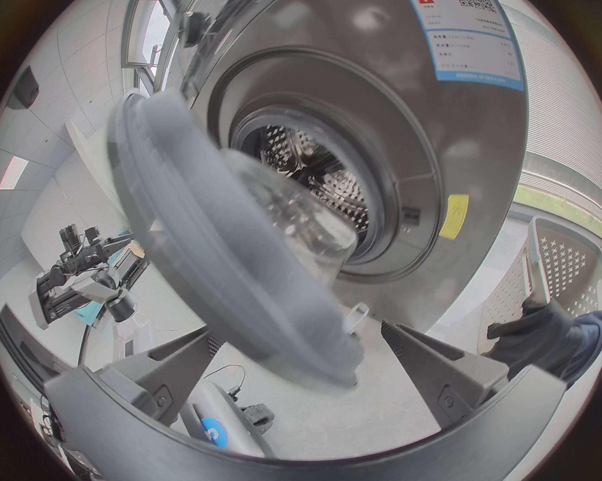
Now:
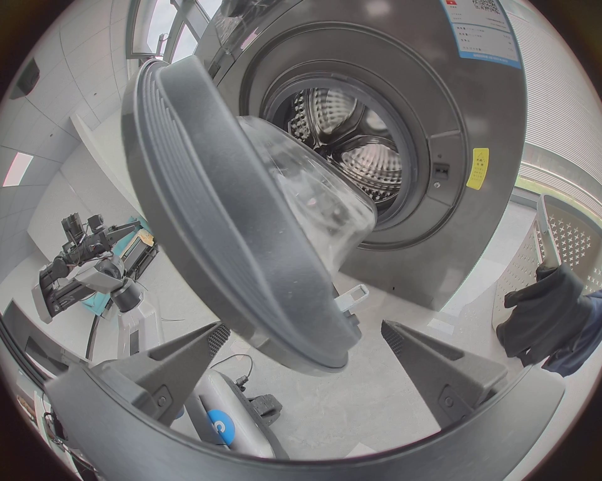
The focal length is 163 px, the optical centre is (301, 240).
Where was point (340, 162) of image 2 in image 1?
[323, 184]
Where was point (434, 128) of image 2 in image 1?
[402, 172]
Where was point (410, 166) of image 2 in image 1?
[376, 211]
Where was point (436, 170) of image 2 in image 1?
[405, 215]
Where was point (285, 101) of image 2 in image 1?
[250, 136]
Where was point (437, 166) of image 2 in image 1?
[407, 211]
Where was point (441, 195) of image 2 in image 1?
[413, 239]
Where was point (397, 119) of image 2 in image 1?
[359, 163]
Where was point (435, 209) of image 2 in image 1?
[406, 252]
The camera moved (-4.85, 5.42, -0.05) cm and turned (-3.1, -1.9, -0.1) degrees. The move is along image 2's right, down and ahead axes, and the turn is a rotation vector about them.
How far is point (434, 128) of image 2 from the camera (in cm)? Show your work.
Match in image 1: (402, 172)
Lens distortion: too large to triangulate
Depth ≈ 13.1 cm
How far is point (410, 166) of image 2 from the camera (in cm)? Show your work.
Match in image 1: (376, 211)
Lens distortion: too large to triangulate
Depth ≈ 18.9 cm
